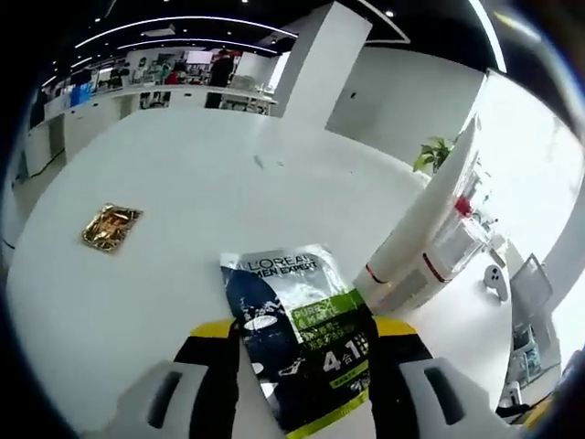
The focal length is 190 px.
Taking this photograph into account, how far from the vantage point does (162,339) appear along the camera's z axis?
0.09 metres

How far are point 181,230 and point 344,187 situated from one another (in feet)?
1.01

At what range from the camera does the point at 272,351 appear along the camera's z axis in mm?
112

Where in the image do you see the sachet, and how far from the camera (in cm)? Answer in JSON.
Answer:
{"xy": [302, 344], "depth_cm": 12.2}

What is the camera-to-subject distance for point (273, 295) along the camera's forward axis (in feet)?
0.48

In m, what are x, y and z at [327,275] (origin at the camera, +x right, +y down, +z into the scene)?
(0.026, 0.043, 0.184)

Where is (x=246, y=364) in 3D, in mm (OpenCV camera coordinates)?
(-36, 86, 101)

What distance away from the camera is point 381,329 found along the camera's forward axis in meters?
0.09

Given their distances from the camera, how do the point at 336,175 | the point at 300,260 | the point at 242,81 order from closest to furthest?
the point at 300,260 < the point at 336,175 < the point at 242,81

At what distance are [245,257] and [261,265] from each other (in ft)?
0.06

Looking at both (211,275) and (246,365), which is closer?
(246,365)

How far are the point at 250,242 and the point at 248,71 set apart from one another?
19.603 ft

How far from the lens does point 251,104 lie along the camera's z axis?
2875mm

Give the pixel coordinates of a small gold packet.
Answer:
(110,226)

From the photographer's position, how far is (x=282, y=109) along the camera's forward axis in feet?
6.81

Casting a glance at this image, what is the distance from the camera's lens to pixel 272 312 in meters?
0.14

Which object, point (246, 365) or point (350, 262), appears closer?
point (246, 365)

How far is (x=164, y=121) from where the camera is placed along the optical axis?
0.38 m

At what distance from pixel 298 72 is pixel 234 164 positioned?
2.31 m
